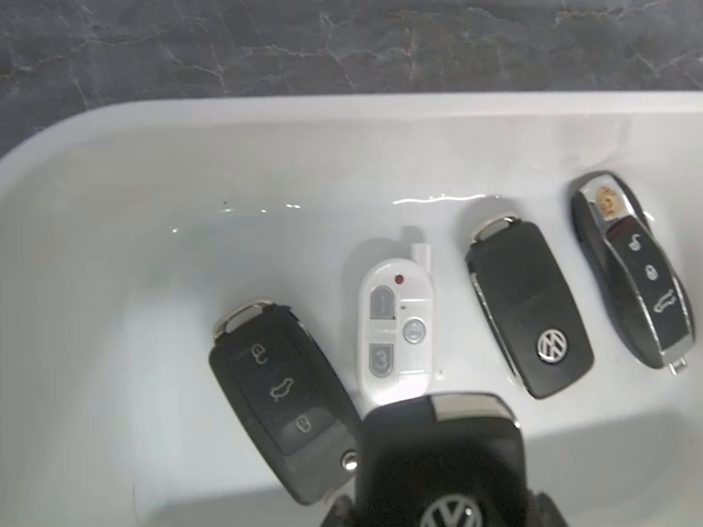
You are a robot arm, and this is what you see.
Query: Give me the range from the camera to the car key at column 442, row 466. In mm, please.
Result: About 76 millimeters from the camera.
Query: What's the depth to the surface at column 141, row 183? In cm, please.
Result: It's 14.3 centimeters away.
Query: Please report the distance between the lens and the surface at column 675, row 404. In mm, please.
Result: 171 millimeters from the camera.
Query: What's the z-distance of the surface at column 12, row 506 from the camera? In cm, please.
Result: 12.4 centimeters.
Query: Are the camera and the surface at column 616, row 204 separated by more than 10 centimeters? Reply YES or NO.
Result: YES
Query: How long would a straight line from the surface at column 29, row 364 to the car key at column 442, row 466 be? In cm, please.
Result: My estimate is 11.3 centimeters.
